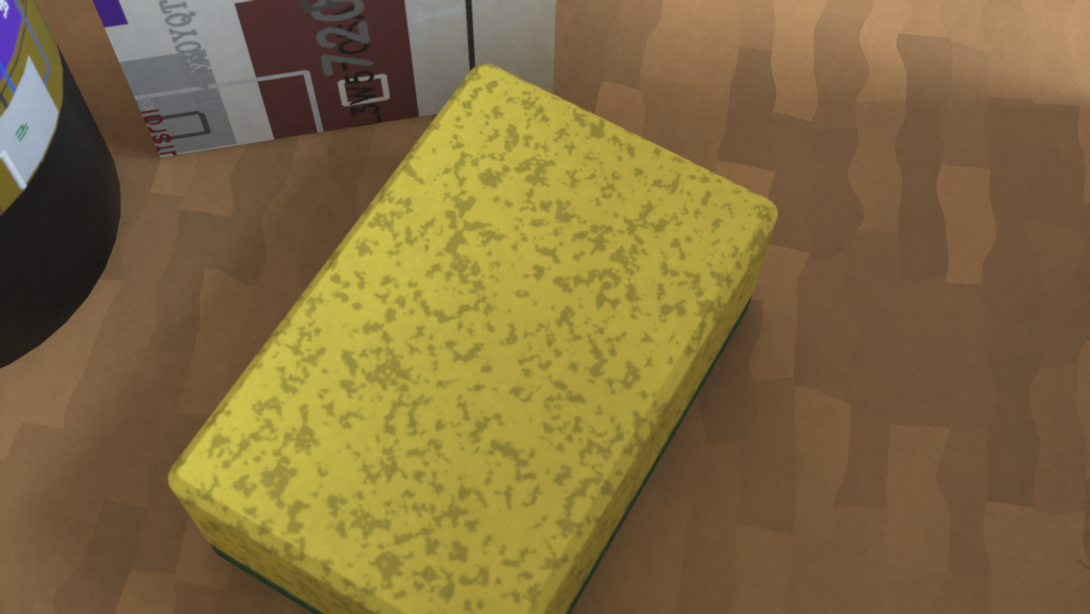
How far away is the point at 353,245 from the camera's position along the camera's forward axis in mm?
236

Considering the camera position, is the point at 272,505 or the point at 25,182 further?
the point at 25,182

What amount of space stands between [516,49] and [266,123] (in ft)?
0.18

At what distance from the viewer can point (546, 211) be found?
24.0 cm

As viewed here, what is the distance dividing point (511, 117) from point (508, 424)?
0.196 feet

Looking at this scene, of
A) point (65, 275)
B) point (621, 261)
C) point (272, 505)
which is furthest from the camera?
point (65, 275)

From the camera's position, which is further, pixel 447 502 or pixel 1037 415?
pixel 1037 415

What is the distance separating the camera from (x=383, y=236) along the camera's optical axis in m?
0.24

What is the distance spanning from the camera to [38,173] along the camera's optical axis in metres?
0.24

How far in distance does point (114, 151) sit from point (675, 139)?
0.388ft

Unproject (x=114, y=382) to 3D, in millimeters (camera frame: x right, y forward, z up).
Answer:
(-83, 266, -15)

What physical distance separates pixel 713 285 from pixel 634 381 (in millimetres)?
23

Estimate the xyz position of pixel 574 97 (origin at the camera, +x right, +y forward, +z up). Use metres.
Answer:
(0.006, 0.297, 0.045)

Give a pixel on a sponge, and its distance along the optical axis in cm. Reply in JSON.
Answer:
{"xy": [480, 366], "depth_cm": 22.7}

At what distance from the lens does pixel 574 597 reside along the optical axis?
9.43 inches

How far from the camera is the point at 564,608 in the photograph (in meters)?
0.23

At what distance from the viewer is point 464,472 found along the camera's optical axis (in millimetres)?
218

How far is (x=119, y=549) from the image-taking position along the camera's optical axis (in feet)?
0.82
